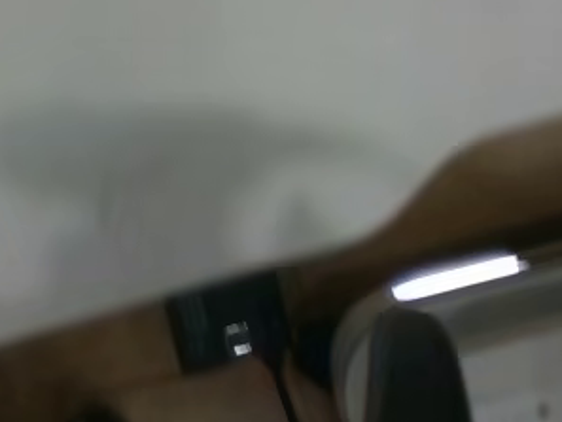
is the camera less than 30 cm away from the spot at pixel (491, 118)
Nope.

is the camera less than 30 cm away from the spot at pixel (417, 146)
Nope.

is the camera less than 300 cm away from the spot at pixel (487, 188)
Yep.

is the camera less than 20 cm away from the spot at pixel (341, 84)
Nope.

